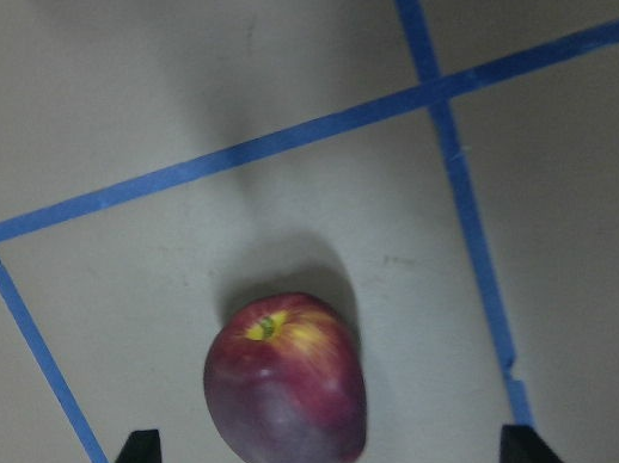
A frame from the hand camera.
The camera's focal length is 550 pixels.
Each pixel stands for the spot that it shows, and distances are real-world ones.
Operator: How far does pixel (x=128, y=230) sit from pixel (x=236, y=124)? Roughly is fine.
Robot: 8 cm.
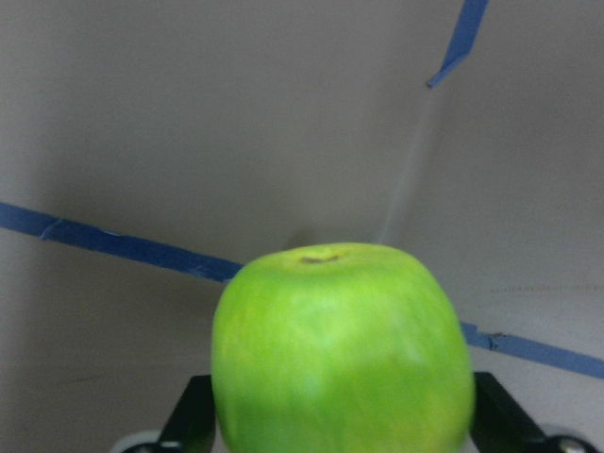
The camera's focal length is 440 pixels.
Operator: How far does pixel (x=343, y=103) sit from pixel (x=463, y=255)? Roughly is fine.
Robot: 9 cm.
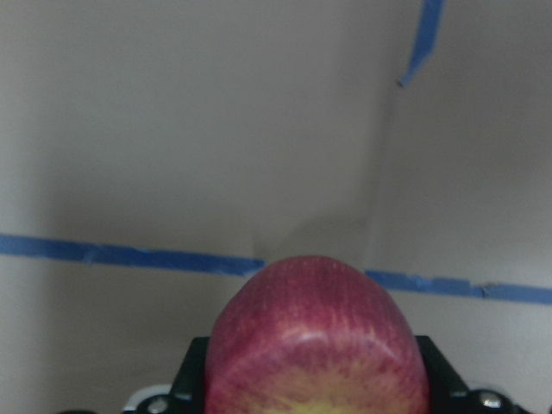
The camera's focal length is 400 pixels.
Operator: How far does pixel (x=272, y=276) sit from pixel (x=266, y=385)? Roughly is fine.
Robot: 5 cm.
